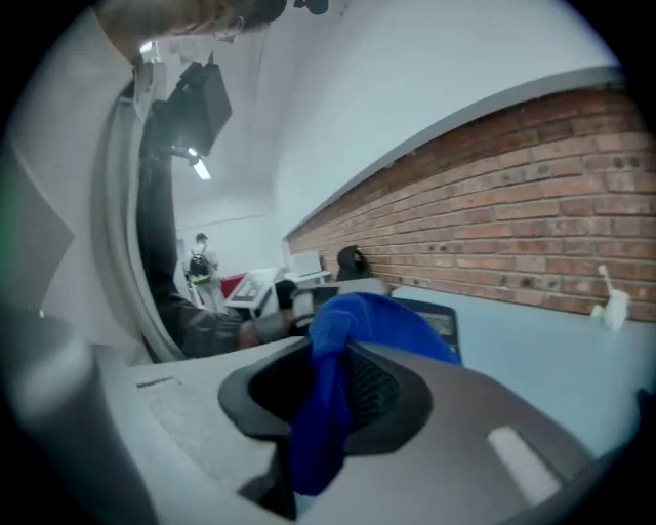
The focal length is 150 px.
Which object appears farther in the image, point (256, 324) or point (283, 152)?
point (283, 152)

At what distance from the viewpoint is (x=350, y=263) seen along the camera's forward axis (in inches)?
40.89

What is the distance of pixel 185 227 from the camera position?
107.75 inches

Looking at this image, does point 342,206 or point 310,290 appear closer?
point 310,290

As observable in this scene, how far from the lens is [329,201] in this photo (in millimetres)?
1282

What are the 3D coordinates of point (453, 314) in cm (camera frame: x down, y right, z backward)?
(5.4, 12.9, -13.1)

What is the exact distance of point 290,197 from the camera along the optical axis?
2085 mm

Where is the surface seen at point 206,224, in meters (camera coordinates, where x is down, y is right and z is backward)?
(-0.848, -2.737, -2.908)

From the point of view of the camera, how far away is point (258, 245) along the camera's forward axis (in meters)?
3.388

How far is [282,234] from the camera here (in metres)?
3.144

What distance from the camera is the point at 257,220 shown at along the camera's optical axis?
3326 mm

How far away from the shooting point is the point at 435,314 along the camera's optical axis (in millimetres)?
138

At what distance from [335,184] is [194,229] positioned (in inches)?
140.59

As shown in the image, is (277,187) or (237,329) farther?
(277,187)

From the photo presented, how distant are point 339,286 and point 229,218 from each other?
12.535 feet

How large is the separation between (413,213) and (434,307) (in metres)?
0.701

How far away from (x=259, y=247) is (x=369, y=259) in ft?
9.823

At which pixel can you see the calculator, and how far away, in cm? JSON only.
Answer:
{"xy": [443, 321], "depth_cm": 13.0}
